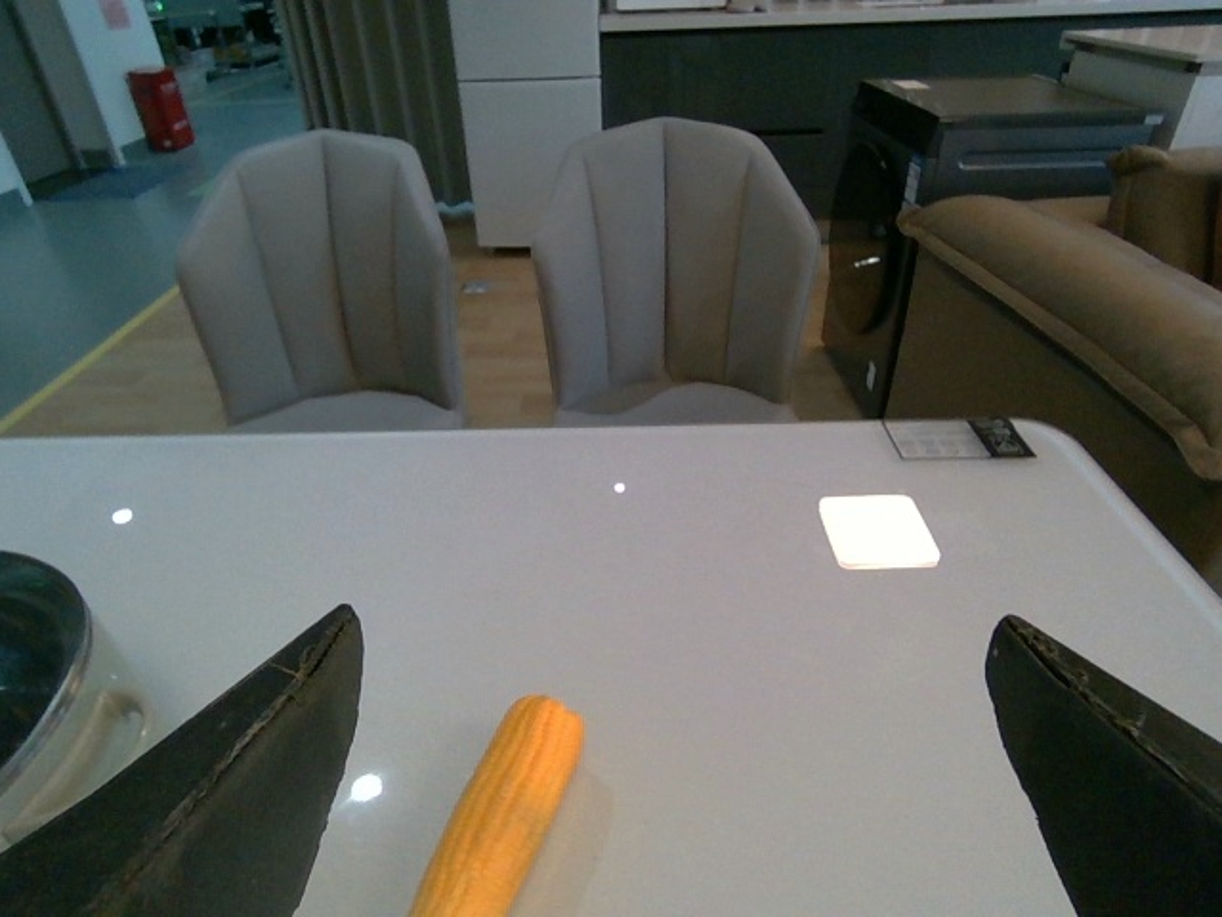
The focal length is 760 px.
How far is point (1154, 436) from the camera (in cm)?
109.8
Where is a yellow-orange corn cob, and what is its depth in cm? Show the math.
Position in the image: (503, 803)
Edge pixels: (460, 797), (544, 837)
Span in pixels = sqrt((544 - 460)**2 + (837 - 797)**2) = 93 px
True span ~ 4.9 cm
Depth = focal length * true span / span in pixels = 760 * 4.9 / 93 = 40.0 cm
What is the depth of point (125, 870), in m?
0.059
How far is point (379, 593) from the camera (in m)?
0.617
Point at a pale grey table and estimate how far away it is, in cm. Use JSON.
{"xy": [726, 631], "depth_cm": 57.5}
